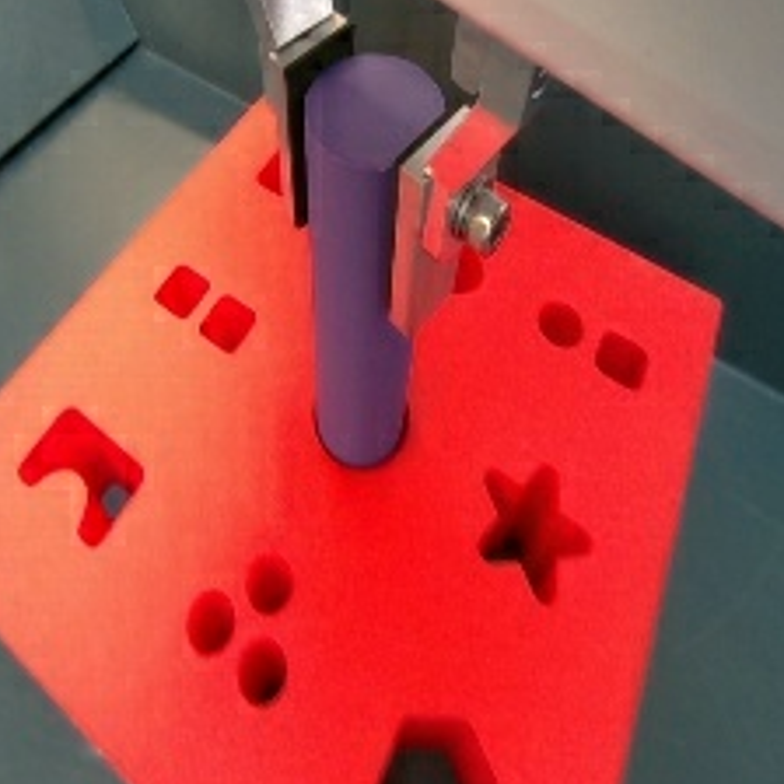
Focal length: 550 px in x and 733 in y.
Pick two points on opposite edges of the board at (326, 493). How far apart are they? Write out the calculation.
Real size ~ 23.6 cm
Edge pixels: (9, 381), (656, 611)
Size in the image = sqrt((656 - 9)**2 + (611 - 381)**2) = 687 px
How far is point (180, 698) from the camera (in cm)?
16.0
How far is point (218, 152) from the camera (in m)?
0.269
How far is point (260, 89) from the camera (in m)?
0.346
